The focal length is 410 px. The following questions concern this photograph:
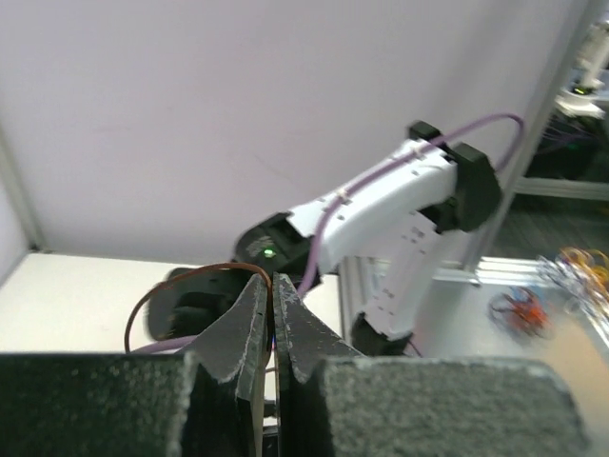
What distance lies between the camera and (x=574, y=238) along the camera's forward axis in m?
2.441

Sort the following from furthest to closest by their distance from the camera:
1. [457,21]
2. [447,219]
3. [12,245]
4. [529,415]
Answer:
[12,245] → [457,21] → [447,219] → [529,415]

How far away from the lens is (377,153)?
798mm

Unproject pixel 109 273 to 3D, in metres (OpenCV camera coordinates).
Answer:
(-0.422, 0.098, 0.866)

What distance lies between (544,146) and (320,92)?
2.137 m

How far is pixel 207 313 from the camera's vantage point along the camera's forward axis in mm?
379

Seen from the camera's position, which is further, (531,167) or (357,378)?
(531,167)

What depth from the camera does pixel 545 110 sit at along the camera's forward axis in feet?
2.405

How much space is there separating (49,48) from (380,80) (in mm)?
571

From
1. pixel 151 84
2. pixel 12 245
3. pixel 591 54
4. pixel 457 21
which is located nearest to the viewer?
pixel 457 21

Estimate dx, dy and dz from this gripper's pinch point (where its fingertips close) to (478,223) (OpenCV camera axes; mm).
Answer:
(202, -25, 319)

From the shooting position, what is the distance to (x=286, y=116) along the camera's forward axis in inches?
29.71

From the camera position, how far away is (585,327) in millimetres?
852

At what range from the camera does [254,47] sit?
680 millimetres

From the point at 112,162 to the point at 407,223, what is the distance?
0.612 m

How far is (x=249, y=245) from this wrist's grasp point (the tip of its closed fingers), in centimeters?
25.5

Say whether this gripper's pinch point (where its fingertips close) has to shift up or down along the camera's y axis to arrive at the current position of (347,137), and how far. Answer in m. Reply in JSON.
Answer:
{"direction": "up", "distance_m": 0.189}

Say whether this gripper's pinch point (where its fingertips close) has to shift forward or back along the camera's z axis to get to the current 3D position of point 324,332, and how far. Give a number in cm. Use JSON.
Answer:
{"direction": "back", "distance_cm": 5.7}

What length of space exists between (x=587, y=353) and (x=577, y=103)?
1350mm

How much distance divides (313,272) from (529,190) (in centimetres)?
252.3

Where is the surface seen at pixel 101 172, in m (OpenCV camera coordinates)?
(-0.421, -0.115, 0.827)

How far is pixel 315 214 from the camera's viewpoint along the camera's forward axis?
39.6 centimetres

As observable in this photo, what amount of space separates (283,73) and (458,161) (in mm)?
403

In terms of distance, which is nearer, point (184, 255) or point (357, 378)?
point (357, 378)

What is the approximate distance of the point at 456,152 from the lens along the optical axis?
0.407 meters

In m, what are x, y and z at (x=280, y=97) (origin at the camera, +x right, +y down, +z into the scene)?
(-0.044, -0.232, 0.733)

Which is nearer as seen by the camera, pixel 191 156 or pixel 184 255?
pixel 191 156
